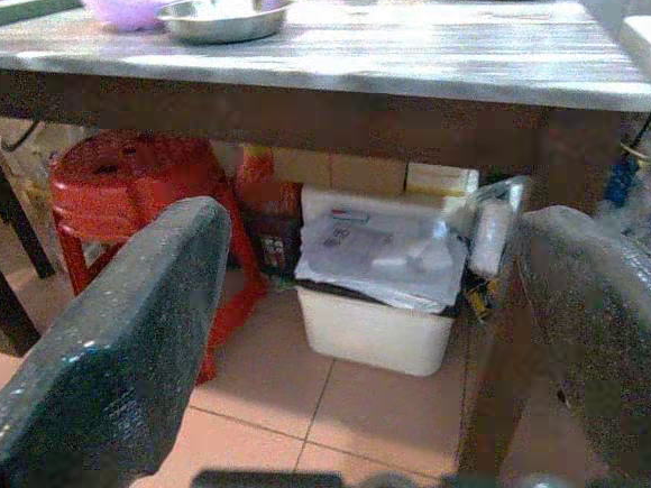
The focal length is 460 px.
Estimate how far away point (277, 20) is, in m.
0.508
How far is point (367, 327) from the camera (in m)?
0.925
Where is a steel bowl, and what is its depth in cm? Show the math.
Location: (245, 25)
Opposite edges: (165, 24), (285, 14)
Size in pixels = √((285 − 165)² + (24 − 14)²) = 120 px
Real size ≈ 13.2 cm
Depth = focal length × real size ÷ size in pixels = 460 × 13.2 ÷ 120 = 50.6 cm
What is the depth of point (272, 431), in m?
0.907
